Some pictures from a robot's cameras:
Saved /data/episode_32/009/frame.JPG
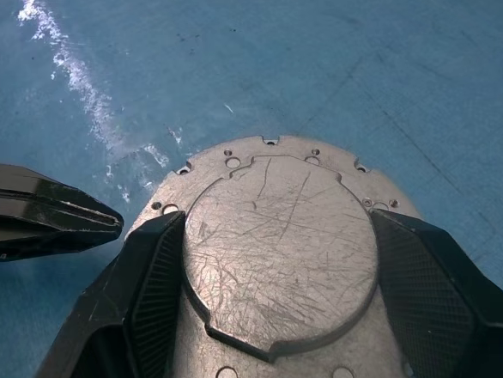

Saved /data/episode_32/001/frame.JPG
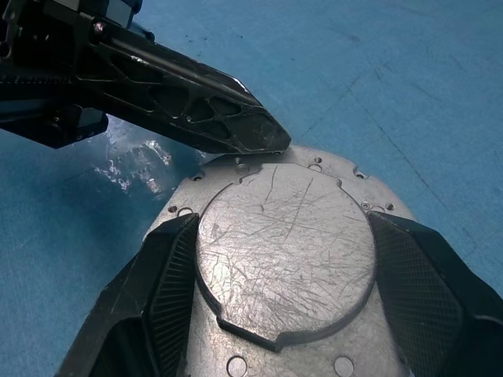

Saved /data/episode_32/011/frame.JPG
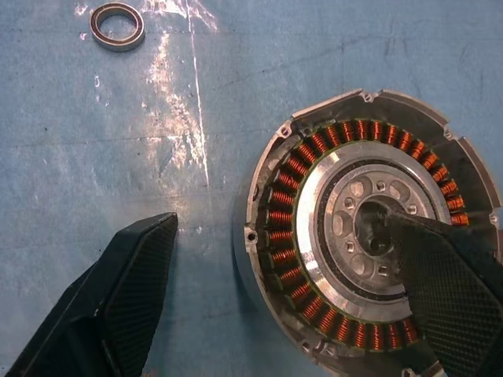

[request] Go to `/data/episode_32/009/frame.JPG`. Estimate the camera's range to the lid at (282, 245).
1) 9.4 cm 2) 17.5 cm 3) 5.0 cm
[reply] 1)
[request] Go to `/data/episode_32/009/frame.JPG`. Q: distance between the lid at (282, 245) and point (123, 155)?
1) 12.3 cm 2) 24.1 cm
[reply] 1)
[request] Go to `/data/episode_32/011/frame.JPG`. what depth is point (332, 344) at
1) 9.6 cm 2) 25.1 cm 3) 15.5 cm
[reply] 1)
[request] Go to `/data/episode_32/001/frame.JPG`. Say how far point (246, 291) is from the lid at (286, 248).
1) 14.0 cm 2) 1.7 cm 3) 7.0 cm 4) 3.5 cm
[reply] 2)
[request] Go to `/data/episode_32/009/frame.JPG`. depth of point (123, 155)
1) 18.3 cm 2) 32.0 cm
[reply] 1)
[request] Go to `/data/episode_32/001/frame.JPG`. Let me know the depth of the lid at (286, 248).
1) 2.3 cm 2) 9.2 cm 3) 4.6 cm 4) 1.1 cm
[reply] 2)
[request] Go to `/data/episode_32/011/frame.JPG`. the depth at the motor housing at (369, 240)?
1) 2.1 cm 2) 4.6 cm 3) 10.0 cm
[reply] 3)
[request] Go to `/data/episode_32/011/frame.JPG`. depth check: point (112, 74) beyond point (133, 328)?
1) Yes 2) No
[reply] 1)
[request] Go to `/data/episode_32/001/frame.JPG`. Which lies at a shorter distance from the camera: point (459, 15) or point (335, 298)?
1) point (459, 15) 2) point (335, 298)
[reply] 2)
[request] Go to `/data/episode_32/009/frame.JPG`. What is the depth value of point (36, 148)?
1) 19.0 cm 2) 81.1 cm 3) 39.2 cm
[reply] 1)
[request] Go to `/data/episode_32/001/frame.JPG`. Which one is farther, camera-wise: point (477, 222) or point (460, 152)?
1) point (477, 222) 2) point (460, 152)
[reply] 2)
